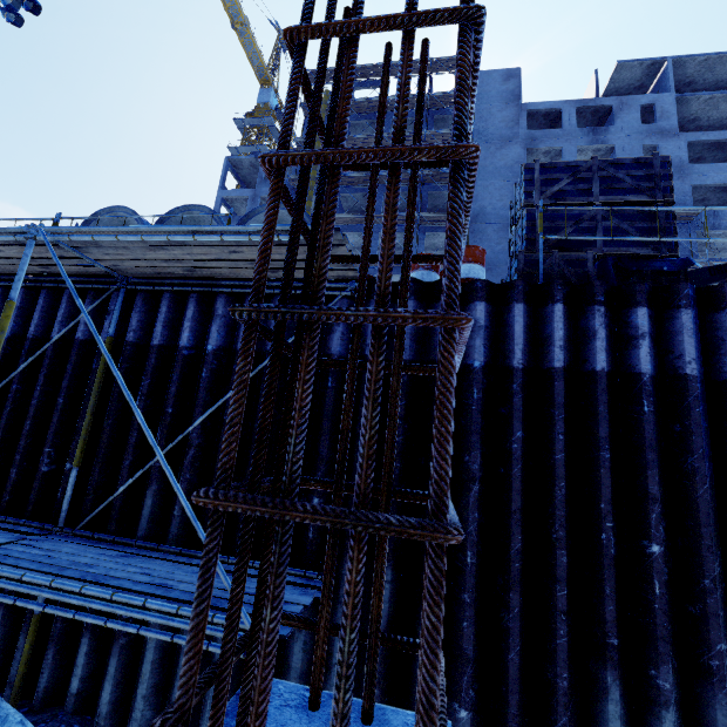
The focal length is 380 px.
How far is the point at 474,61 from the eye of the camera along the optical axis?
1.02 m

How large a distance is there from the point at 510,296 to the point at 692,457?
2.84 meters

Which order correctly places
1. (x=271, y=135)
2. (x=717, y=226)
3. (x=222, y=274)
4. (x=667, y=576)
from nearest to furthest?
(x=667, y=576), (x=222, y=274), (x=717, y=226), (x=271, y=135)

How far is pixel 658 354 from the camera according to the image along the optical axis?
4830 millimetres

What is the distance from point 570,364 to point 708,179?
36.5 meters

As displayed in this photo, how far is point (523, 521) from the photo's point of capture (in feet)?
15.0

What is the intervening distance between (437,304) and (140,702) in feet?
21.4

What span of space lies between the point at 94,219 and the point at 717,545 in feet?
36.7

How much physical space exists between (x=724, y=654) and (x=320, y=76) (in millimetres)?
6198

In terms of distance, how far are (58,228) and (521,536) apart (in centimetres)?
690

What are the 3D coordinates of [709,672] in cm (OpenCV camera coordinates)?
(361, 322, 395)

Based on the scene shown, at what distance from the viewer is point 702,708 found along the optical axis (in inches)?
155

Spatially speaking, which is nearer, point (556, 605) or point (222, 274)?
point (556, 605)

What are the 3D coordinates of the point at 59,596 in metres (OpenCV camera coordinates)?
(-2.93, 2.24, 3.63)

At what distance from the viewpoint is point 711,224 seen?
28.0 meters

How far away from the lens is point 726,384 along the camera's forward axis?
4.55 metres

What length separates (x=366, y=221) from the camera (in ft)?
4.46

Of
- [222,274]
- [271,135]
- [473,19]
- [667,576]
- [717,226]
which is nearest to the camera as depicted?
[473,19]

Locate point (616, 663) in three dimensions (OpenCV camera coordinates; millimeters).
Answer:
(2724, 3227, 4082)

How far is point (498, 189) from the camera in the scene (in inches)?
1245

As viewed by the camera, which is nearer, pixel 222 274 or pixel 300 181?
pixel 300 181

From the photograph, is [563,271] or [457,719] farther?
[563,271]

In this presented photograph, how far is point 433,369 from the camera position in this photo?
4.01ft
